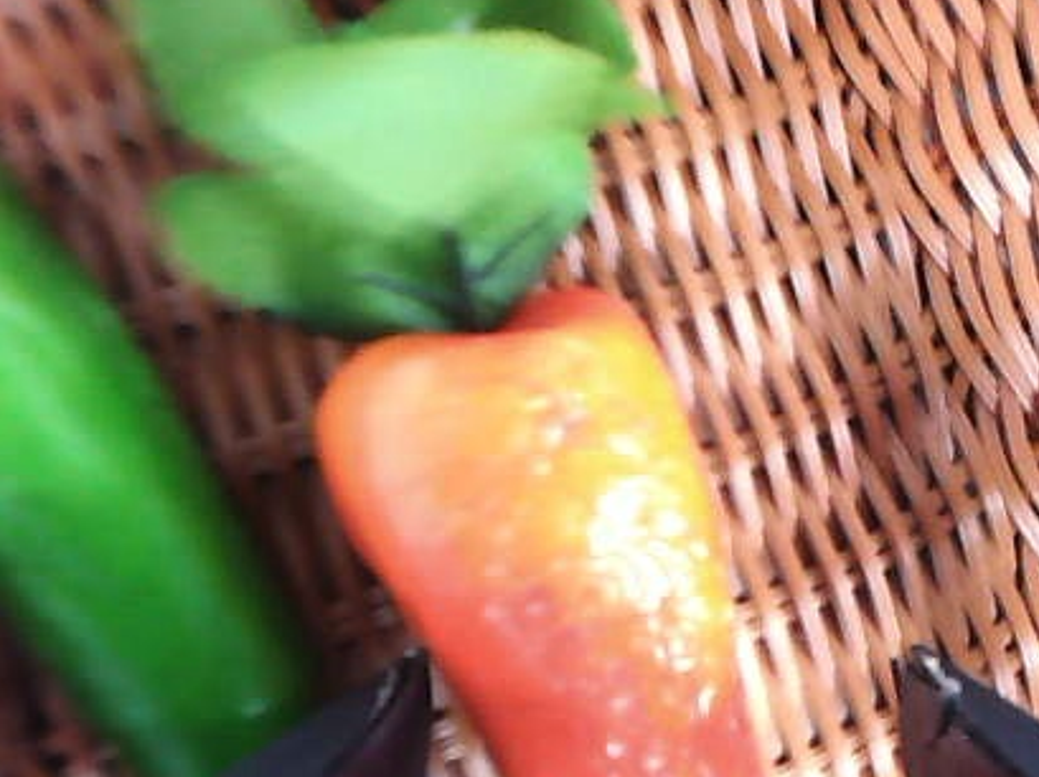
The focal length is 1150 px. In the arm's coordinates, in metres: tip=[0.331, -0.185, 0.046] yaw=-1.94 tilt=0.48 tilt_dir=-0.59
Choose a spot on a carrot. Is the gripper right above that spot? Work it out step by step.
Carrot: at (583, 630)
Where the gripper would land: (666, 689)
Gap right in the image ~ -0.010 m
Gap up in the image ~ 0.007 m
Image right, in the arm's axes = (cos(yaw), sin(yaw)) = (cos(-1.94), sin(-1.94)) = (-0.361, -0.933)
Image up, in the arm's axes = (-sin(yaw), cos(yaw)) = (0.933, -0.361)
Move = gap right * image right + gap up * image up = -0.010 * (-0.361, -0.933) + 0.007 * (0.933, -0.361) = (0.010, 0.007) m
New position = tip + move = (0.331, -0.185) + (0.010, 0.007) = (0.341, -0.178) m
Distance to move = sqrt(0.010**2 + 0.007**2) = 0.012 m
Lined up (within 0.02 m)? 0.012 < 0.02, so yes
